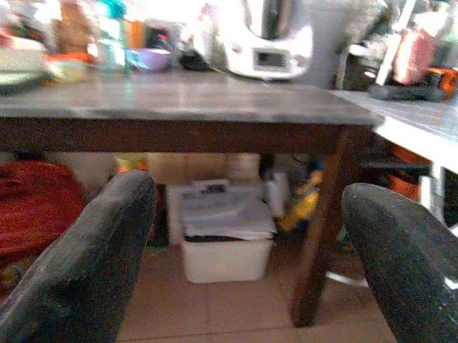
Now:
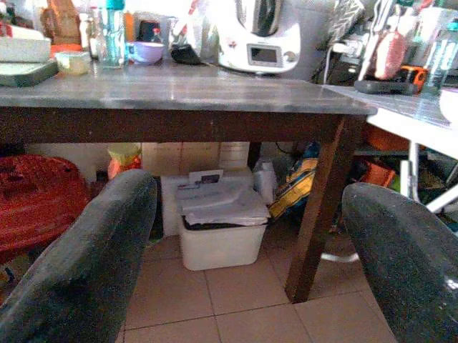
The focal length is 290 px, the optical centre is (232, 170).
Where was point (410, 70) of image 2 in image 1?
[438, 73]
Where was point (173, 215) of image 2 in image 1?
[178, 224]
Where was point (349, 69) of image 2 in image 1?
[368, 73]
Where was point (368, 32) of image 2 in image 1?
[391, 32]
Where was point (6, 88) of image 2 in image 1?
out of view
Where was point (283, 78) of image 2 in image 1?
[294, 84]
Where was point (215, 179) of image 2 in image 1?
[220, 189]
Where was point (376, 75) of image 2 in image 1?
[399, 79]
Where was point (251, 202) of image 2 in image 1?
[256, 215]
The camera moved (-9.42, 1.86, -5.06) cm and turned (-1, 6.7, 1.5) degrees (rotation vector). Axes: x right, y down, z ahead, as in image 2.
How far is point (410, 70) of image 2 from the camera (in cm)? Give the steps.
Match in image 1: (438, 73)
Lens distortion: small
Corrected for the turn = (438, 73) rotated by (1, -6.7, -1.5) degrees = (389, 70)
Shift in x = 389 - 410 = -21 px
Pixels from centre = 389 - 232 = 157 px
Depth = (focal length * move right - pixels from centre * move ahead) / shift = (290 * (-9.42) - 157 * (-5.06)) / (-21) = (-2731.8 - (-794.42)) / (-21) = -1937.38 / (-21) = 92.3 cm
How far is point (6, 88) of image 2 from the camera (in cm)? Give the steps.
Match in image 1: out of view, so can't triangulate
Depth by eye: about 48.3 cm
